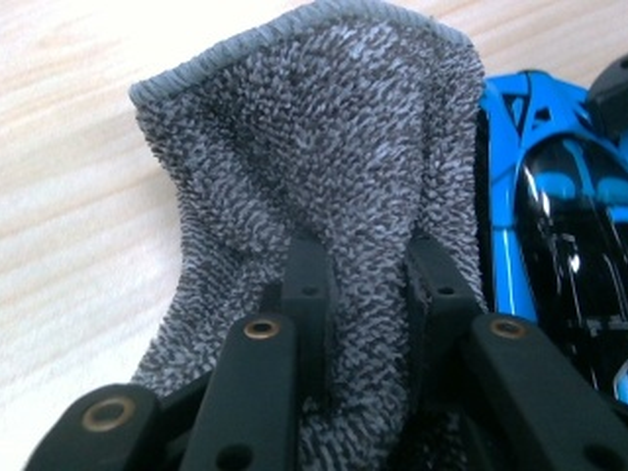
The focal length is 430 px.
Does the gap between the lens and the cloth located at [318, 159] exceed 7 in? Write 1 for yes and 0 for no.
0
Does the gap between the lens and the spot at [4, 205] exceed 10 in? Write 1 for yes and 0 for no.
0
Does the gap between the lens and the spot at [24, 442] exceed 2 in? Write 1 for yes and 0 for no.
1
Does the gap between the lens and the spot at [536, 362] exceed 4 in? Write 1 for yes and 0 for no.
0
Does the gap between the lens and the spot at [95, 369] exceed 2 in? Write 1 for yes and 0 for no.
1
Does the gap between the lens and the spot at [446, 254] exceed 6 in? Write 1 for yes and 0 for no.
0
